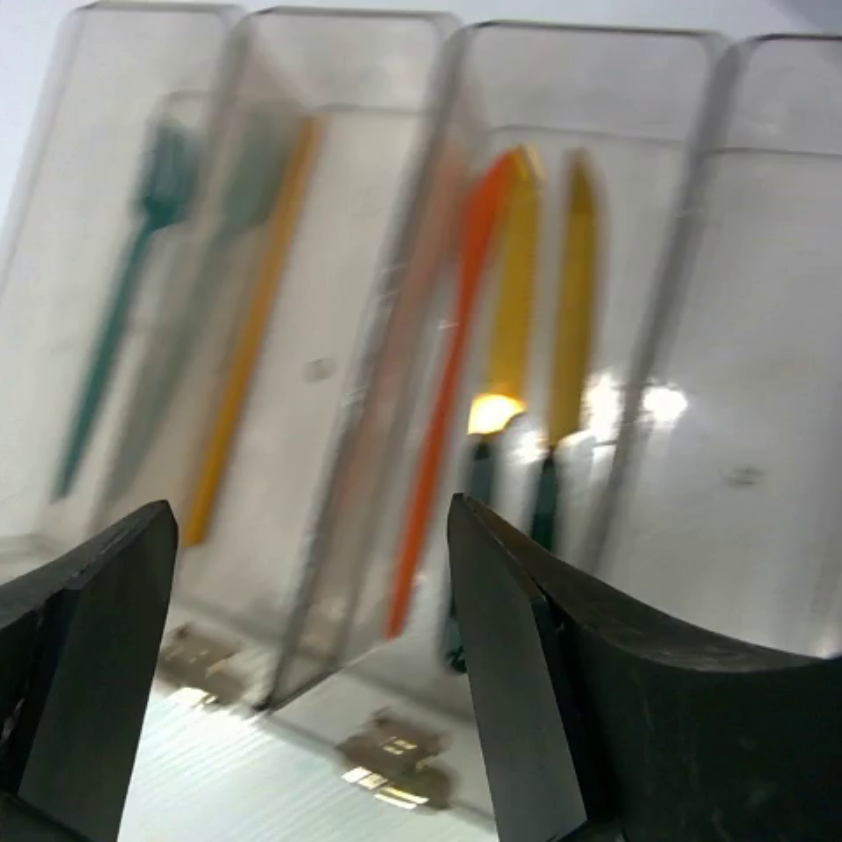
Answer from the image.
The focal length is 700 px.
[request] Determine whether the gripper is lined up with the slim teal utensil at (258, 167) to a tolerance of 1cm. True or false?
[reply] false
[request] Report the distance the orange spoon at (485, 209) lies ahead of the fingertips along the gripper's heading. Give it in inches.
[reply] ~6in
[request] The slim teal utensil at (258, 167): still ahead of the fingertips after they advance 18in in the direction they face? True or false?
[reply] false
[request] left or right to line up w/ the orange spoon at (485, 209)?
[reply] right
